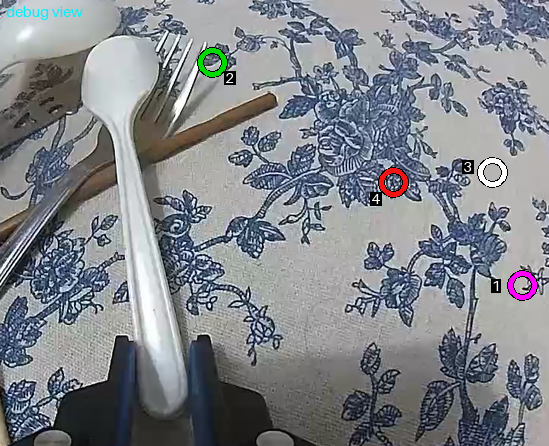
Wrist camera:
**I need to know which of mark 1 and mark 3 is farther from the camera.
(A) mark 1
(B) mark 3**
B

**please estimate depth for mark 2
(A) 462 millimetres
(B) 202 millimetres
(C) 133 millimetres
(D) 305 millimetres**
B

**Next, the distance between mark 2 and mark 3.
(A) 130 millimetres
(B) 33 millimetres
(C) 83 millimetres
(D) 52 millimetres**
A

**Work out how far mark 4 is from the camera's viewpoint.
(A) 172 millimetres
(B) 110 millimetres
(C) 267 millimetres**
A

